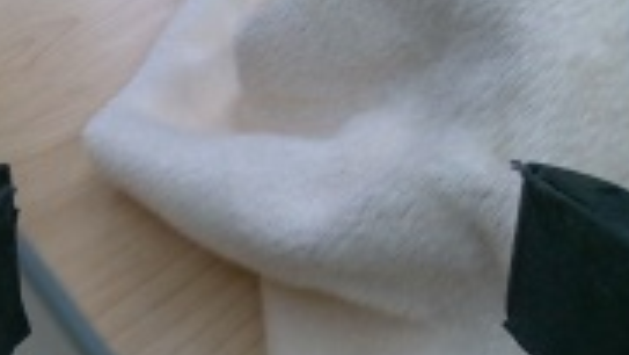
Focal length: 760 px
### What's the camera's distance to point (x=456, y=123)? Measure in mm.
210 mm, roughly.

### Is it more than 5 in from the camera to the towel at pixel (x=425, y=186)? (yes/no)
Yes

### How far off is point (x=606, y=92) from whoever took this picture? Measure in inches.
Roughly 7.7 in from the viewpoint.

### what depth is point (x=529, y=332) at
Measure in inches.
Maybe 4.1 in.

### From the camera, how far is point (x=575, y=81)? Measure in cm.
It's roughly 19.6 cm from the lens.

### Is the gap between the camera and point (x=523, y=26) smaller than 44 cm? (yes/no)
Yes

